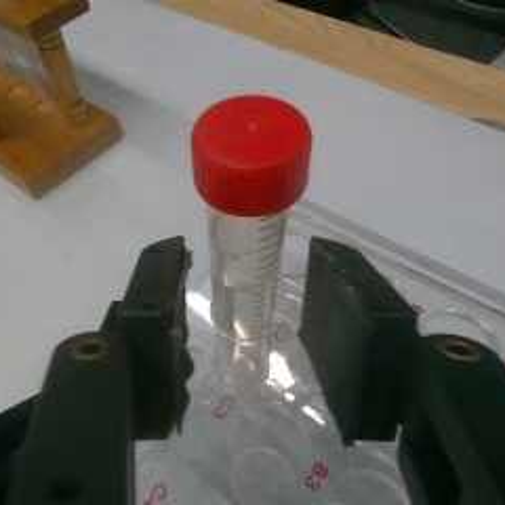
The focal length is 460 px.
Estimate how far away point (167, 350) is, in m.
0.074
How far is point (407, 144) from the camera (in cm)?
26.0
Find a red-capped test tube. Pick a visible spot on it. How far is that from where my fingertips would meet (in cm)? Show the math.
Where the fingertips would meet: at (237, 278), depth: about 11.2 cm
Red-capped test tube: at (253, 137), depth: about 7.6 cm
Forward = object depth - fingertip depth = 7.6 - 11.2 = -3.6 cm
Right of the fingertips: about 0.0 cm
Down from the fingertips: about -2.6 cm
Straight-line distance = sqrt(forward^2 + right^2 + down^2) = sqrt((-3.6)^2 + 0.0^2 + (-2.6)^2) = 4.4 cm
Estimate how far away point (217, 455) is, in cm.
16.4
